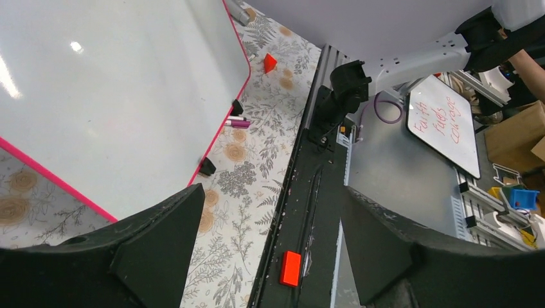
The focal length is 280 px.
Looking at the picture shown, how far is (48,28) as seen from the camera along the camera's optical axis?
250 mm

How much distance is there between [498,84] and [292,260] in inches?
53.43

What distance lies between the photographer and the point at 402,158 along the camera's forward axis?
744 mm

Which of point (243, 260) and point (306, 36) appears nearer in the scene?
point (243, 260)

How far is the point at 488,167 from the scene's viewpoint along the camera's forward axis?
2.680 m

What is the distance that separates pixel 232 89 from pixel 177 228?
18.44 inches

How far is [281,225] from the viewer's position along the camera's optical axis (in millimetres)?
492

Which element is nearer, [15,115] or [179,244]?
[179,244]

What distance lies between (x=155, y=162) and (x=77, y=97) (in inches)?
4.82

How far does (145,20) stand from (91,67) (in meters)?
0.106

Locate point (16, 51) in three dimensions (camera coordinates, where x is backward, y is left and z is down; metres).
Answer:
(-0.230, 0.216, -0.089)

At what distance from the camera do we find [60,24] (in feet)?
0.849

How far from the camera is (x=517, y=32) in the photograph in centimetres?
47.5

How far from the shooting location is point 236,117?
0.562m

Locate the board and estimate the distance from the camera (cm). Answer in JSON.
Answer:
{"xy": [96, 96], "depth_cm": 29.3}

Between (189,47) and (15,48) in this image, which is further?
(189,47)

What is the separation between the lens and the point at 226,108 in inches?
20.76

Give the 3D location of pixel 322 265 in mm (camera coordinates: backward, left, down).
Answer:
(-484, -85, 191)
